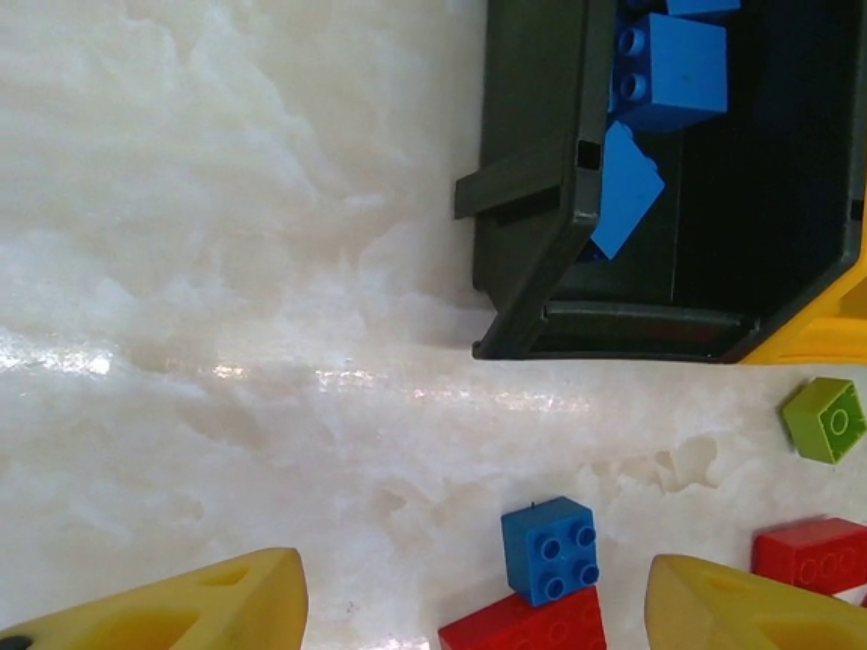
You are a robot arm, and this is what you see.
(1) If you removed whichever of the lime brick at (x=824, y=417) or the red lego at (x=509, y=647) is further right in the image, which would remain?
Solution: the red lego
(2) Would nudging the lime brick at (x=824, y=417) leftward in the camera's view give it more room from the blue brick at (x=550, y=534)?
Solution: no
